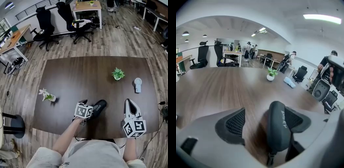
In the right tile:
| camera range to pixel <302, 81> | 2198 millimeters |
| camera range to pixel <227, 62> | 1364 millimeters |
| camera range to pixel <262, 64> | 4338 millimeters |
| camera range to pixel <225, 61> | 1252 millimeters |
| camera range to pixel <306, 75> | 2011 millimeters |
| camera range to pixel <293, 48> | 2204 millimeters |
